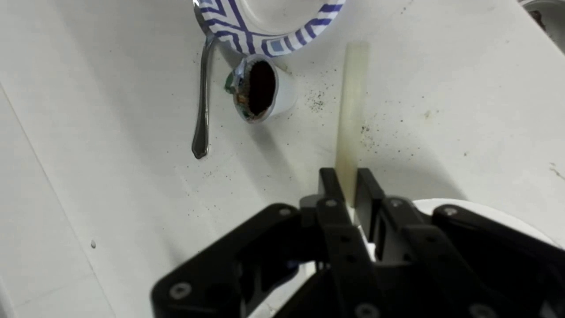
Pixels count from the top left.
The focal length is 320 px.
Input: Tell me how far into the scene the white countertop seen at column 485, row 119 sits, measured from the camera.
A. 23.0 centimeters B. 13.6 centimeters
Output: A
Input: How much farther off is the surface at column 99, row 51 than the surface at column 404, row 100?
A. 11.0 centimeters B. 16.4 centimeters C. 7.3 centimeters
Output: B
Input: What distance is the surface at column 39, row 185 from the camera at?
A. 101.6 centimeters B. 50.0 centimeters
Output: B
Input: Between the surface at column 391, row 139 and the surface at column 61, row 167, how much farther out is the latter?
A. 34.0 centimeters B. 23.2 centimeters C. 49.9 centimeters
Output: B
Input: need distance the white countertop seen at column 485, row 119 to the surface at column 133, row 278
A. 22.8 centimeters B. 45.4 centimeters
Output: B
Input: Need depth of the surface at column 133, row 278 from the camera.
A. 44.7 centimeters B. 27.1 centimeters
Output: A
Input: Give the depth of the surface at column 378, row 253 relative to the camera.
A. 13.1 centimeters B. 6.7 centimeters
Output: A
